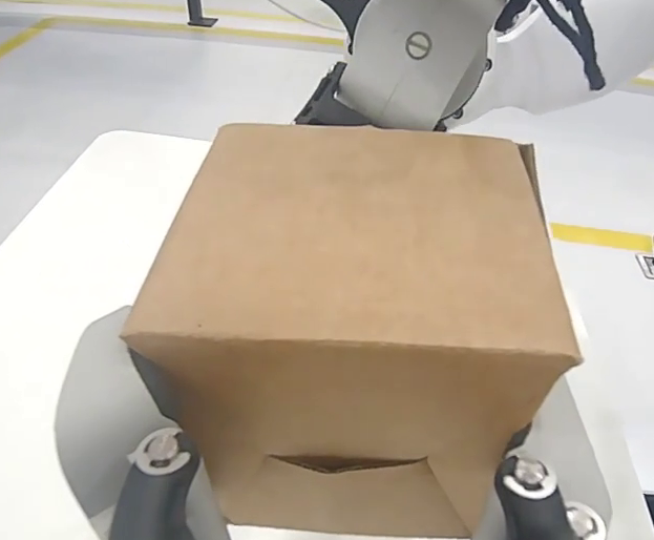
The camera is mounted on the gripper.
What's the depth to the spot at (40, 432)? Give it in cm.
35.5
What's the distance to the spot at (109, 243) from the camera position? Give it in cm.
52.8
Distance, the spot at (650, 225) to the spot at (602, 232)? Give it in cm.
21.1
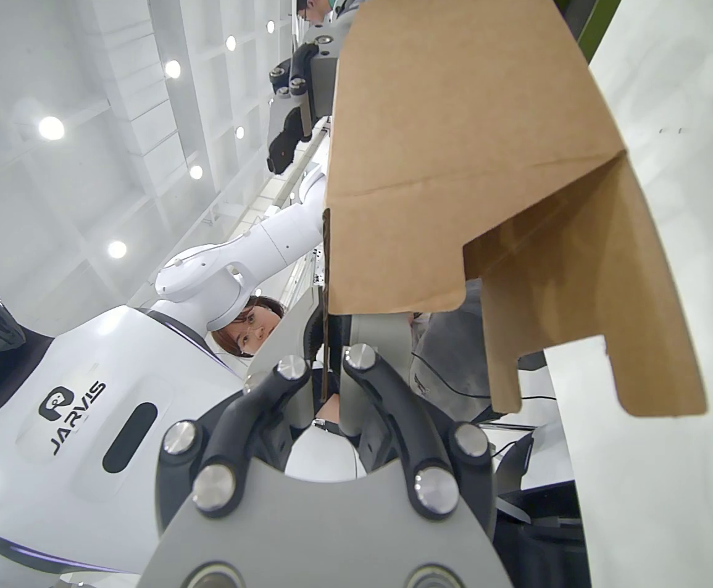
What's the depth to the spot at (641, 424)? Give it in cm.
23.3
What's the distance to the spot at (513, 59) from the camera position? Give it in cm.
9.2
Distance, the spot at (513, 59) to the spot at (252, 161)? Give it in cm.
596.1
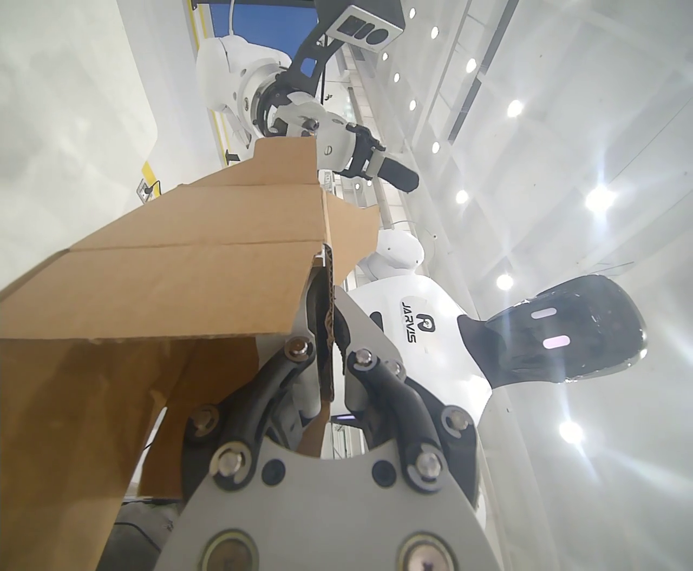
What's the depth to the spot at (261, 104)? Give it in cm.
24.2
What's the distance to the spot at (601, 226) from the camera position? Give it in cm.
281.3
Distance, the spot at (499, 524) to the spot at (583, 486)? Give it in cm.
172.0
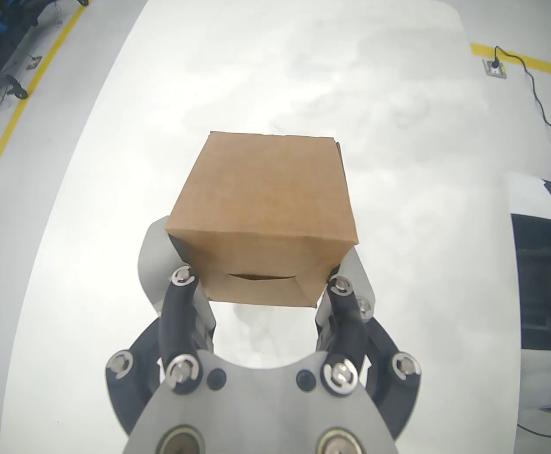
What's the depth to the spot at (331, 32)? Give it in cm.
32.9
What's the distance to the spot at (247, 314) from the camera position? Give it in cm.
21.9
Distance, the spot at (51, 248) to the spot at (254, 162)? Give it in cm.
30.9
